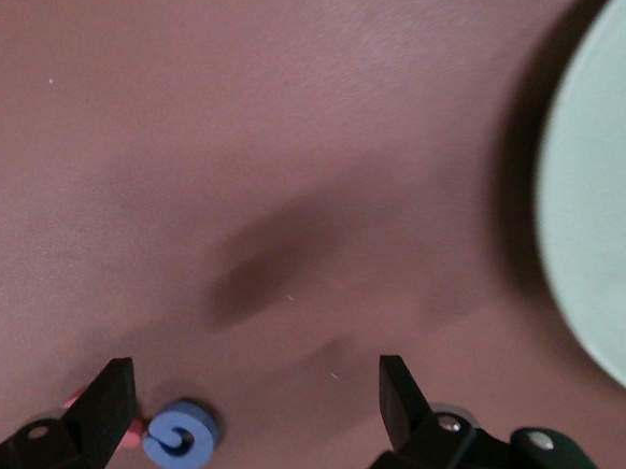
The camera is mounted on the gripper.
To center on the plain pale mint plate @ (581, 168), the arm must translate right.
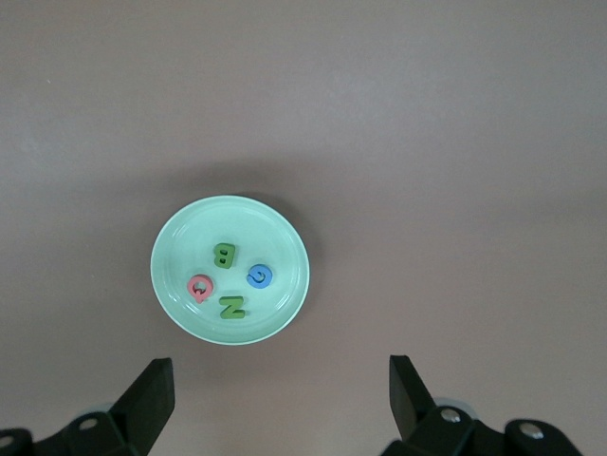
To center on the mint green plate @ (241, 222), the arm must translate left.
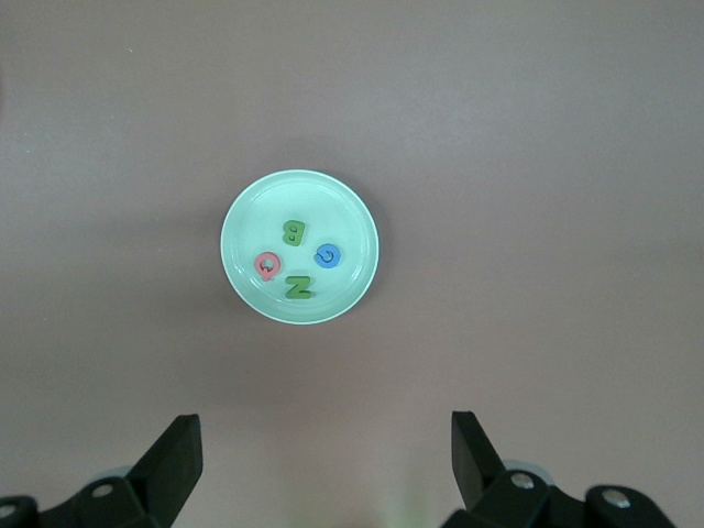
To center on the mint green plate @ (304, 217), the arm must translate left.
